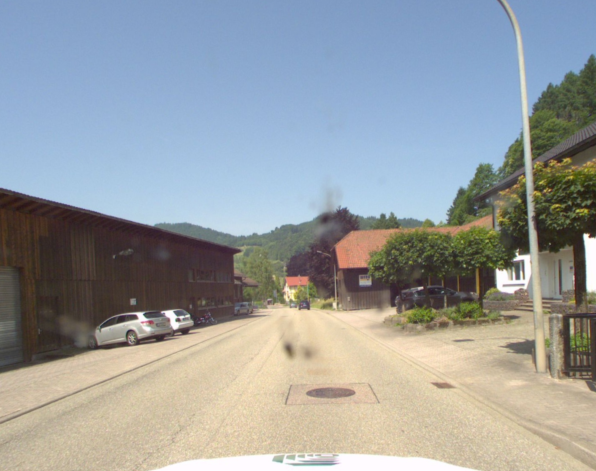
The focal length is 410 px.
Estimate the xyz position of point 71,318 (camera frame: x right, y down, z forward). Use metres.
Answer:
(-11.69, 4.25, 20.81)

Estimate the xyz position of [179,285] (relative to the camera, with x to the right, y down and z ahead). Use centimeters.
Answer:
(-934, 403, 3215)

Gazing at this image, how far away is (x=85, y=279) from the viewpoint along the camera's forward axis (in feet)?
72.8

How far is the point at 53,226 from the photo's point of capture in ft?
67.3

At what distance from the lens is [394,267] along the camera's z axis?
15.9 meters

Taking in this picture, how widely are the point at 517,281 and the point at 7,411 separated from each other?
23.1 m

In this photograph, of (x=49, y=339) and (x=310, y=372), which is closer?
(x=310, y=372)

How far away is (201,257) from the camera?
120 ft

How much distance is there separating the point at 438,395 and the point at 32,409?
21.4 ft

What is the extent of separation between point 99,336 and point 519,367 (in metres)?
17.9

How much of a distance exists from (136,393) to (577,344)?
786 cm

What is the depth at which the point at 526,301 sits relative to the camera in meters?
19.5

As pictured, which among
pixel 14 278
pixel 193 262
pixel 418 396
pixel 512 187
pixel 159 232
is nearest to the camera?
pixel 418 396

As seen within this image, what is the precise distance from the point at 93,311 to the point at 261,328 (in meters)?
9.35

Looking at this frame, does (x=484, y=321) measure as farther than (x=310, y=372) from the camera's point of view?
Yes

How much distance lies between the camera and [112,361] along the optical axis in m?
11.5

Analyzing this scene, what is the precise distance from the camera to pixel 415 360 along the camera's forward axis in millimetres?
9462

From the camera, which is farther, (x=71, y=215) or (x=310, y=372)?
(x=71, y=215)

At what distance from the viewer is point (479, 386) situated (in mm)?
6477

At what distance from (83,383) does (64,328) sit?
14013 mm

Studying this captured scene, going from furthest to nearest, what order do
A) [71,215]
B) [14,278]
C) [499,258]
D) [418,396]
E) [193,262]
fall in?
[193,262], [71,215], [14,278], [499,258], [418,396]

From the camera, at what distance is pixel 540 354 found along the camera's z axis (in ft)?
22.7

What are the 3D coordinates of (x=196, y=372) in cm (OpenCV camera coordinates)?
(-232, 310, 902)
